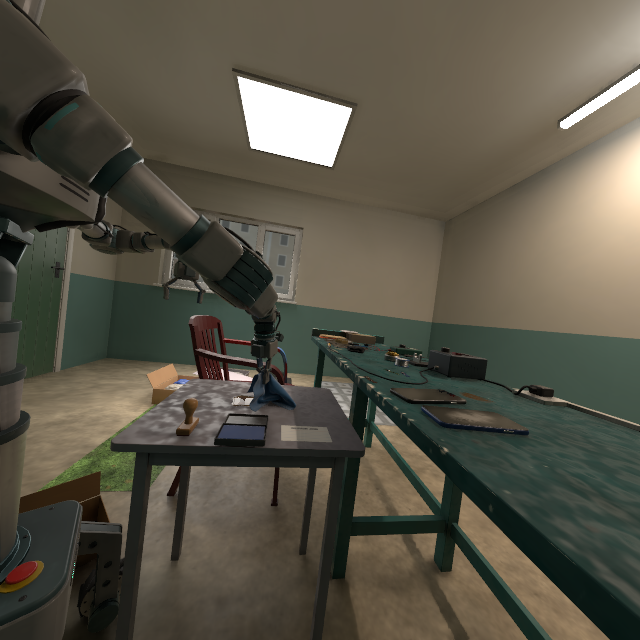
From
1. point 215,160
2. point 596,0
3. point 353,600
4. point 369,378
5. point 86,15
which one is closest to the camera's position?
point 369,378

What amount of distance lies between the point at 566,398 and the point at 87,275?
475.3cm

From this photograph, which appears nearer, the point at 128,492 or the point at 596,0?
the point at 128,492

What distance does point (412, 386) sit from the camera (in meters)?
0.596

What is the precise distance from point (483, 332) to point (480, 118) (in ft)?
6.810

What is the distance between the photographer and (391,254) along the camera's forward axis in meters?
3.575

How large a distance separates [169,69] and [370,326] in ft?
10.820

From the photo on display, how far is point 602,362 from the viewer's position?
5.670ft

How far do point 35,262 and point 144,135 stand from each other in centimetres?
170.1

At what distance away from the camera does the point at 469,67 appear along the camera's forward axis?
1.514 m

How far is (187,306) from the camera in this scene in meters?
3.140

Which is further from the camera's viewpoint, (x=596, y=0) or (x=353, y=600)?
(x=596, y=0)

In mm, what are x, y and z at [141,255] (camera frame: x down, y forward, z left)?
(-834, 3026, 2308)

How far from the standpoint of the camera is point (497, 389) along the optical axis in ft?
2.244

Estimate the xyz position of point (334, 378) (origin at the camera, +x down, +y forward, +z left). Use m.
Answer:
(0.853, 3.414, -0.212)

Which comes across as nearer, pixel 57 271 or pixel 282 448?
pixel 282 448

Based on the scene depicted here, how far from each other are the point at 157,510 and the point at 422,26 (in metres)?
2.797

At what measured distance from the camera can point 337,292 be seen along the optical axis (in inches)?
136.36

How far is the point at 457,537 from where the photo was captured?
833 millimetres

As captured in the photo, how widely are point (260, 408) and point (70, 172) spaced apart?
649 millimetres

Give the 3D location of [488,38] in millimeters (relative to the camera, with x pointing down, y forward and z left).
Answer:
(-1629, 1354, -975)

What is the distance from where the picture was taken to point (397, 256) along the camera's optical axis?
11.785 ft

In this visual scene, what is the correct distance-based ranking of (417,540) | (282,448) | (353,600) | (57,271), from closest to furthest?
(282,448)
(353,600)
(417,540)
(57,271)
